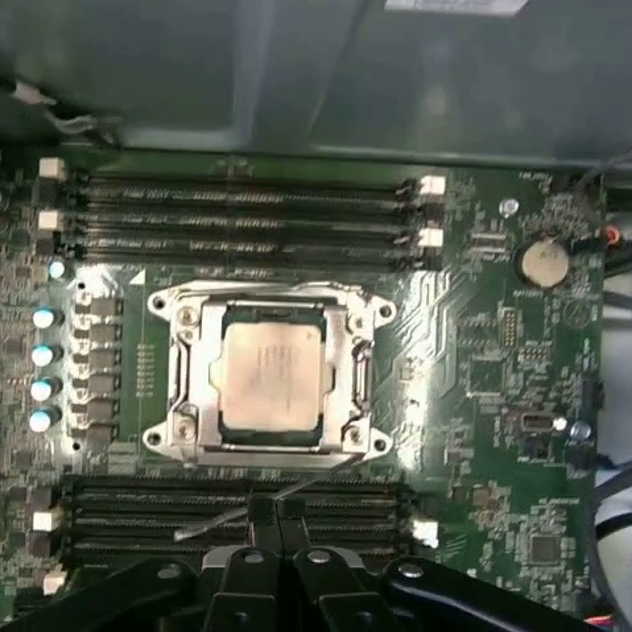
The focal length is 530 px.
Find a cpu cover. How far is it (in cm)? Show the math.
Pixel: (348, 381)
Edges: (167, 370), (369, 377)
Size in pixels = √((369 − 167)² + (377 − 370)²) = 202 px
True size ≈ 8.2 cm
Distance from the camera = focal length × true size / size in pixels = 530 × 8.2 / 202 = 21.5 cm
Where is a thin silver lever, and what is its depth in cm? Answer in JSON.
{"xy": [186, 533], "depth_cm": 20.7}
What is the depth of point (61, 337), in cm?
21.4
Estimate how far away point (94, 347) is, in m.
0.212
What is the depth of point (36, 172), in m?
0.214
